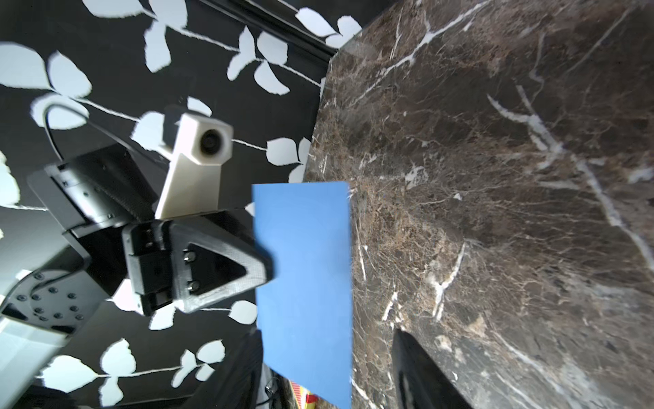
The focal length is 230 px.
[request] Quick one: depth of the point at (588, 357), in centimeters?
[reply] 13 centimeters
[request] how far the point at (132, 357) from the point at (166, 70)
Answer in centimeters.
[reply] 70 centimeters
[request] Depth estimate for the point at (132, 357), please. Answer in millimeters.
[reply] 625 millimeters
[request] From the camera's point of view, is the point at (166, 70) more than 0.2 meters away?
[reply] Yep
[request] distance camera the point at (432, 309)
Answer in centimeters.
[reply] 22 centimeters
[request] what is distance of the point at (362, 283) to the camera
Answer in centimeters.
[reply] 32 centimeters
